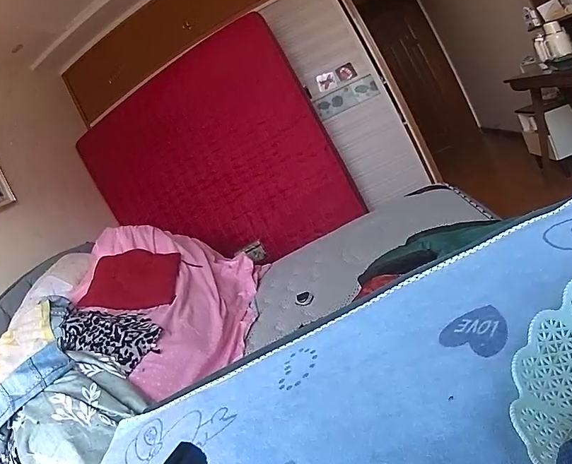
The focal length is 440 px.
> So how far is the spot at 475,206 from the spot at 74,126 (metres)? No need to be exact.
approximately 3.3 m
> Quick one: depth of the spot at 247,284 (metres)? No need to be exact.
approximately 2.1 m
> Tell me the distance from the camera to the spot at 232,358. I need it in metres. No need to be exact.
approximately 1.5 m
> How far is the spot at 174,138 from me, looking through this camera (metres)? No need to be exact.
approximately 3.2 m
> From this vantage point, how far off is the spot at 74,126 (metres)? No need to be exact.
approximately 3.5 m
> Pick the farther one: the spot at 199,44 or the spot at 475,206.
the spot at 199,44
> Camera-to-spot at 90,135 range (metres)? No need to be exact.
approximately 3.3 m
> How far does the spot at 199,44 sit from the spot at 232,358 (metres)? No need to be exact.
approximately 2.4 m
